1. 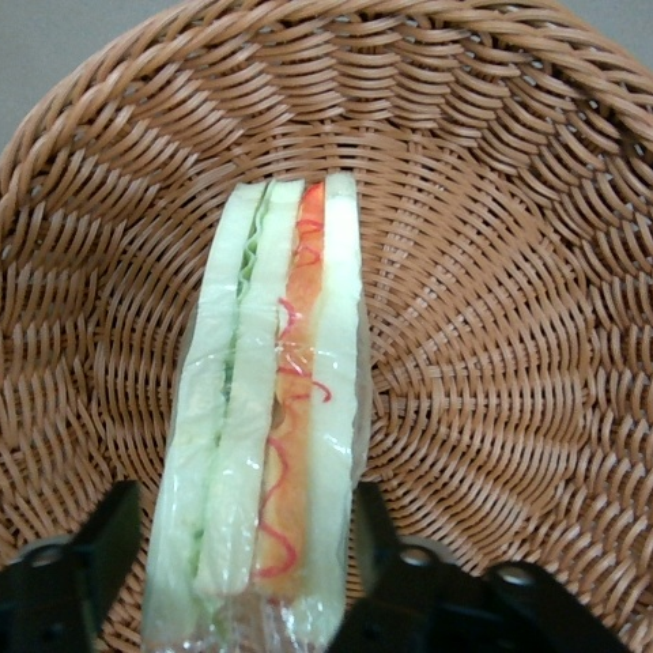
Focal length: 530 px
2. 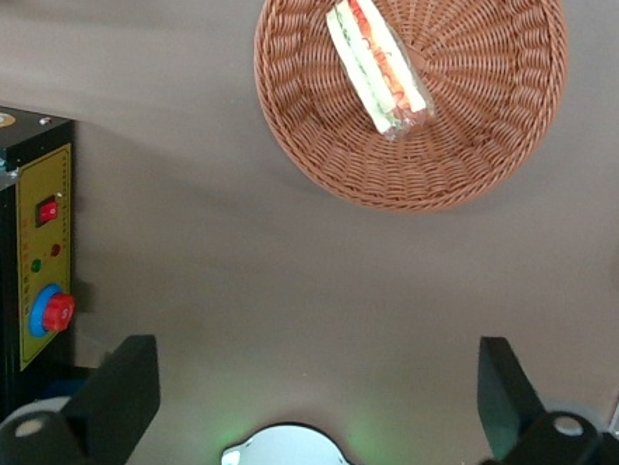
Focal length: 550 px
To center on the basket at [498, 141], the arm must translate right.
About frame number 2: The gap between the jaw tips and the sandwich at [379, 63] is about 34.4 centimetres.
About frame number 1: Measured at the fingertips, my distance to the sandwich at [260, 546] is 3.9 centimetres.
